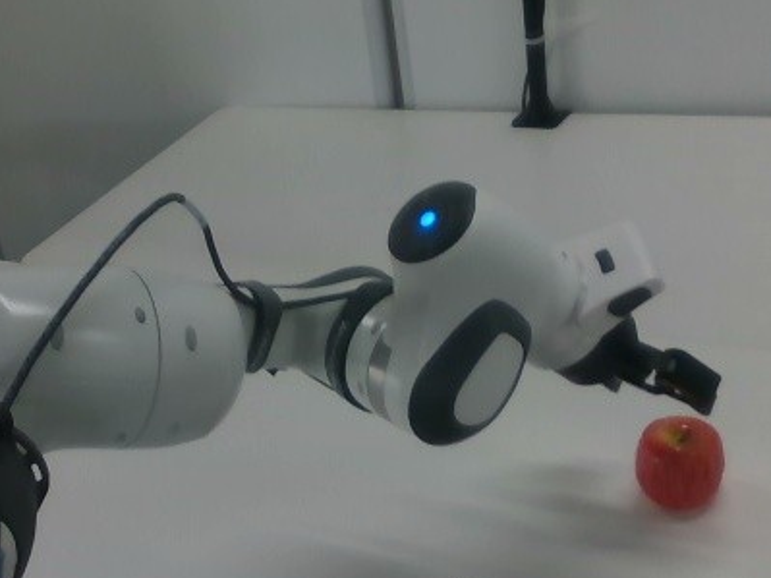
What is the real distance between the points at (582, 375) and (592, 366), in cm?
1.7
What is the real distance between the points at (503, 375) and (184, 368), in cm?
25.9
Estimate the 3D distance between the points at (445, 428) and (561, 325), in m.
0.121
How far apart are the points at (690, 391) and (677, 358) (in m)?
0.031
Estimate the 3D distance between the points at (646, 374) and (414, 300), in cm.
24.7
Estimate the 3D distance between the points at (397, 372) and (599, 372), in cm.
20.0
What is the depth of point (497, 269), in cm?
79.8
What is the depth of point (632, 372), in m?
0.945
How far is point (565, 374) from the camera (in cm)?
93.1
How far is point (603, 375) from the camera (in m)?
0.925
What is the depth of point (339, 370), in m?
0.867
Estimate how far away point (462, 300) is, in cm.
79.8
